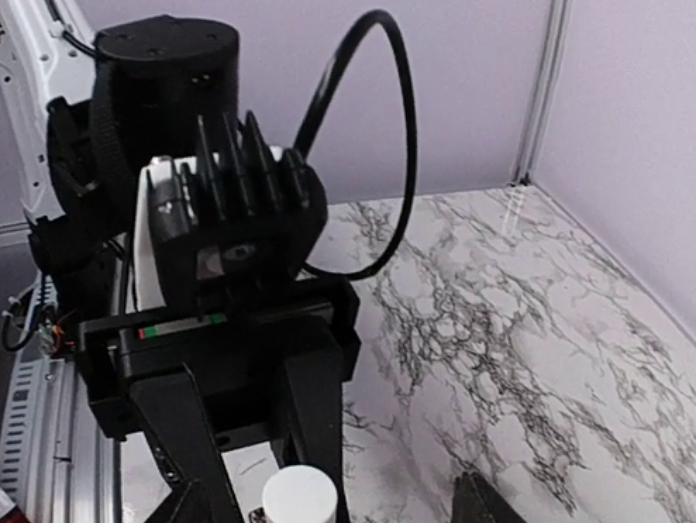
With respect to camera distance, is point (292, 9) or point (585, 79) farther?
point (585, 79)

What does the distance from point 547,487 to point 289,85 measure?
2.020ft

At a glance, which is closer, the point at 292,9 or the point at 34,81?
the point at 34,81

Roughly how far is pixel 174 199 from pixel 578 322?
1.966 ft

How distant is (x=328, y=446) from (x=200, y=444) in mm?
37

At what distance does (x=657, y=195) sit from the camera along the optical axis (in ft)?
2.04

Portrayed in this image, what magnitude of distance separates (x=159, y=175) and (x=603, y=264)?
73.1 centimetres

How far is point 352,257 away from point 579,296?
0.32 m

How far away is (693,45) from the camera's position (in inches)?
19.84

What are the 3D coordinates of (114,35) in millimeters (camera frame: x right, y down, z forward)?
(-92, -90, 164)

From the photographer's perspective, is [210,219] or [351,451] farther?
[351,451]

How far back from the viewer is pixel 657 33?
0.56 meters

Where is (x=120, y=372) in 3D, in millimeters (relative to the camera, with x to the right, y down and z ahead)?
(-67, 33, 131)

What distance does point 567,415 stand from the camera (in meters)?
0.46

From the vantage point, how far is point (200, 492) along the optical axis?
3.46 inches

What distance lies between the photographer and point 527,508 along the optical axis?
0.38m

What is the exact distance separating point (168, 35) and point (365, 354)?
408 millimetres

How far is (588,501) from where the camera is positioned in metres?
0.38

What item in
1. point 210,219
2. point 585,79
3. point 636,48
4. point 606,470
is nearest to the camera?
point 210,219

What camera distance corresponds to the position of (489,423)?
0.45 meters

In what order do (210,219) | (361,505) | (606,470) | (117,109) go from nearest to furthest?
(210,219)
(117,109)
(361,505)
(606,470)

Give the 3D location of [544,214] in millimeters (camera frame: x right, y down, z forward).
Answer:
(334, -78, 780)

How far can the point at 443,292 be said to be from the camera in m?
0.61
